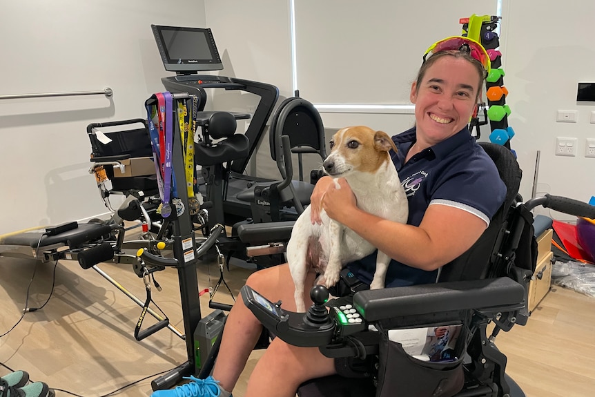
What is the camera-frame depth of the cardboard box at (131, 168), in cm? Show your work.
Edges: (113, 169), (154, 165)
Actual span across the line of sight ≈ 26.8 cm
Span in the image = sqrt((154 - 113)^2 + (169 - 165)^2) = 41 px
Focal length ≈ 440 px
Depth = focal length * actual span / span in the image = 440 * 26.8 / 41 = 287.6 cm
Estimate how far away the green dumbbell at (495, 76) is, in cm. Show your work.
Edges: (488, 75), (504, 75)
Actual span across the line of sight ≈ 9.8 cm
Span in the image = 504 - 488 = 16 px
Depth = focal length * actual span / span in the image = 440 * 9.8 / 16 = 269.5 cm
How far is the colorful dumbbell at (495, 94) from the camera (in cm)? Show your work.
Edges: (486, 93), (508, 93)
Actual span across the line of sight ≈ 13.4 cm
Span in the image = 508 - 486 = 22 px
Depth = focal length * actual span / span in the image = 440 * 13.4 / 22 = 268.0 cm
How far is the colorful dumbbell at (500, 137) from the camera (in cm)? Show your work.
Edges: (489, 135), (514, 135)
Actual span across the line of sight ≈ 15.2 cm
Span in the image = 514 - 489 = 25 px
Depth = focal length * actual span / span in the image = 440 * 15.2 / 25 = 267.5 cm
